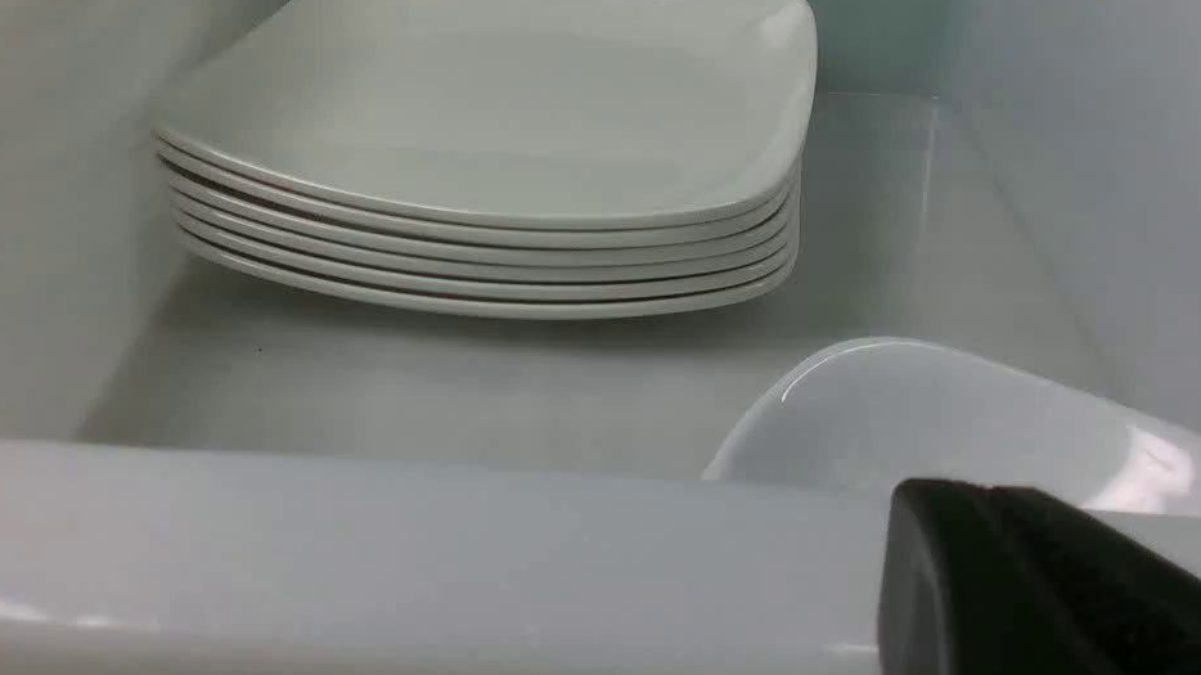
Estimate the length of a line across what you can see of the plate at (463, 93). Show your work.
True size ≈ 24.4 cm
Edges: (206, 64), (807, 125)
Size in pixels = √((807 − 206)² + (125 − 64)²) = 604 px
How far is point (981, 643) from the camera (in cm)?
8.9
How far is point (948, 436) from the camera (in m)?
0.306
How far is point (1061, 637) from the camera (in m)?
0.089
